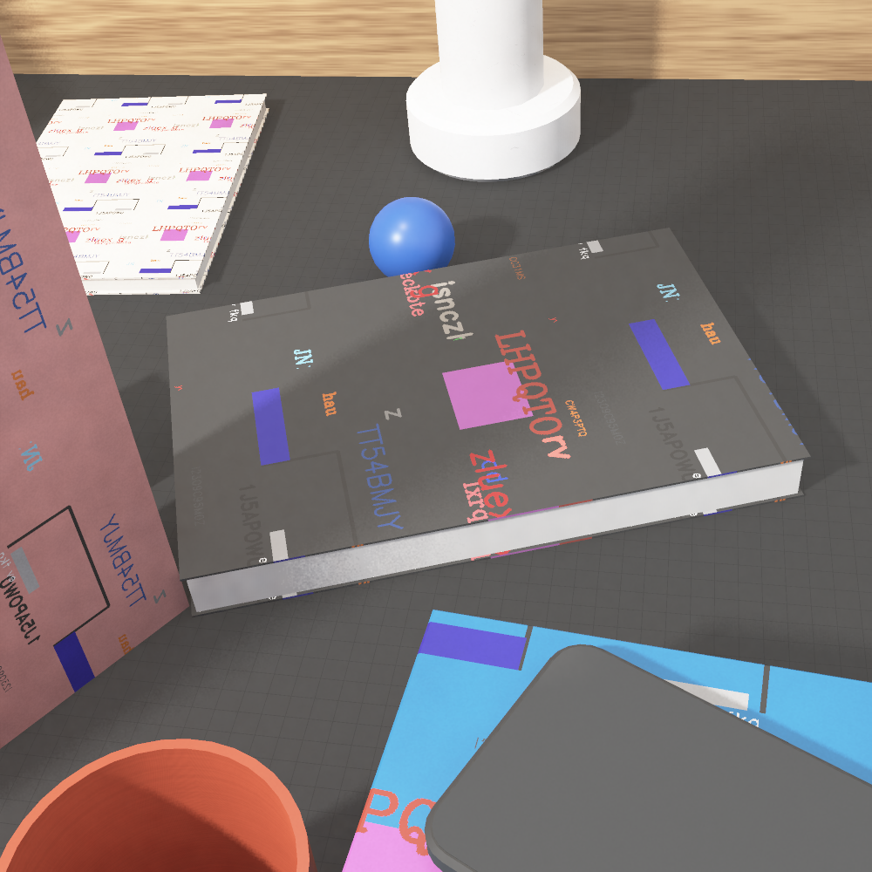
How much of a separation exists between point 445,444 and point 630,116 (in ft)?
1.047

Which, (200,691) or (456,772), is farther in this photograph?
(200,691)

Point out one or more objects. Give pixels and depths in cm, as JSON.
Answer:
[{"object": "ball", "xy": [411, 237], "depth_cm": 59.1}]

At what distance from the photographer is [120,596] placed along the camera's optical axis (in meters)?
0.445

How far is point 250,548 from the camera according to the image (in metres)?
0.466

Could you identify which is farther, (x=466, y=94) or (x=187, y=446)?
(x=466, y=94)

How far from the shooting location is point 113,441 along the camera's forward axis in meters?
0.410

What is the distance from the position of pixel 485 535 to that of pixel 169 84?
0.468 meters

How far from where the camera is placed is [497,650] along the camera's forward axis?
341 mm

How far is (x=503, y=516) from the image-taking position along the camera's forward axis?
46.8 cm

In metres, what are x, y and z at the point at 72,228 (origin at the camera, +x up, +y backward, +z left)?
(0.112, -0.665, 0.196)

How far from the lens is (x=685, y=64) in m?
0.751

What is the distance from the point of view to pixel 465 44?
25.75 inches

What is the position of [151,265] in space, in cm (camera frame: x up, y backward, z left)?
(8.8, -63.3, 14.6)

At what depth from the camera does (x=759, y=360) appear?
558 mm

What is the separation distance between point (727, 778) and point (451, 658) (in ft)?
0.268

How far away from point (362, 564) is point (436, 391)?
3.56 inches

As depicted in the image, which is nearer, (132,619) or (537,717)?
(537,717)
